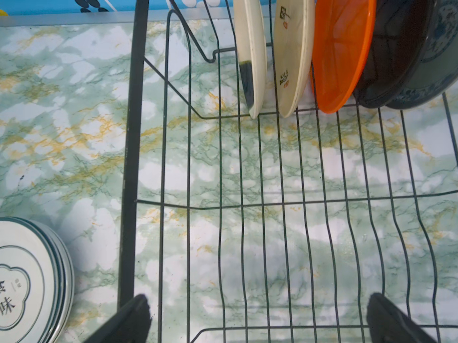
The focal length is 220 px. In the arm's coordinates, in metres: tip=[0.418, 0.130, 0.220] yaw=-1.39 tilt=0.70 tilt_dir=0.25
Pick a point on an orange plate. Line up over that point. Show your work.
Orange plate: pixel (342, 46)
Spot straight below the gripper: (261, 261)
Gap right in the image ≈ 0.085 m
Gap up in the image ≈ 0.209 m
Image right, in the arm's axes = (cos(yaw), sin(yaw)) = (cos(-1.39), sin(-1.39)) = (0.180, -0.984)
Image up, in the arm's axes = (-sin(yaw), cos(yaw)) = (0.984, 0.180)
Move = gap right * image right + gap up * image up = 0.085 * (0.180, -0.984) + 0.209 * (0.984, 0.180) = (0.221, -0.046) m
Target = tip + move = (0.418, 0.130) + (0.221, -0.046) = (0.639, 0.084) m
Length of the move = sqrt(0.221^2 + (-0.046)^2) = 0.226 m
Lined up to begin with (within 0.02 m)? 0.226 >= 0.02, so no
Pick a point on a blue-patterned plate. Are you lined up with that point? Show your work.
Blue-patterned plate: pixel (452, 46)
Spot straight below the gripper: (261, 261)
Gap right in the image ≈ 0.178 m
Gap up in the image ≈ 0.190 m
Image right, in the arm's axes = (cos(yaw), sin(yaw)) = (cos(-1.39), sin(-1.39)) = (0.180, -0.984)
Image up, in the arm's axes = (-sin(yaw), cos(yaw)) = (0.984, 0.180)
Move = gap right * image right + gap up * image up = 0.178 * (0.180, -0.984) + 0.190 * (0.984, 0.180) = (0.219, -0.141) m
Target = tip + move = (0.418, 0.130) + (0.219, -0.141) = (0.637, -0.011) m
Length of the move = sqrt(0.219^2 + (-0.141)^2) = 0.260 m
Lined up (within 0.02 m)? 0.260 >= 0.02, so no
